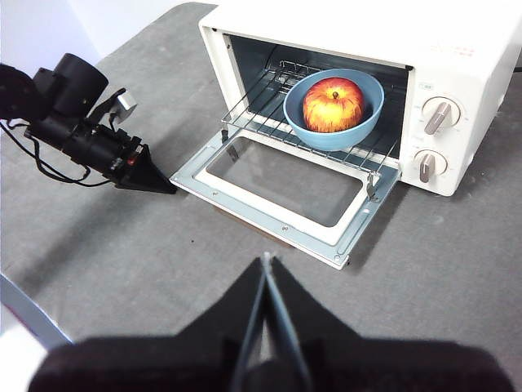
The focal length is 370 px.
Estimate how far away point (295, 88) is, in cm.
47.0
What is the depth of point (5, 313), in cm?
51.2
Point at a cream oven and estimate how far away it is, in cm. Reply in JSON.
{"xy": [443, 60], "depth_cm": 34.4}
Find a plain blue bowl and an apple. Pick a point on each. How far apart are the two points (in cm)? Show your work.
Plain blue bowl: pixel (336, 140), depth ≈ 42.4 cm
Apple: pixel (334, 101), depth ≈ 42.9 cm
Offset across the image ≈ 4.6 cm
Depth offset = 42.9 − 42.4 = 0.5 cm
Total distance = √(offset across the image² + depth offset²) = √(4.6² + 0.5²) = 4.6 cm
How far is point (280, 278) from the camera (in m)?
0.109
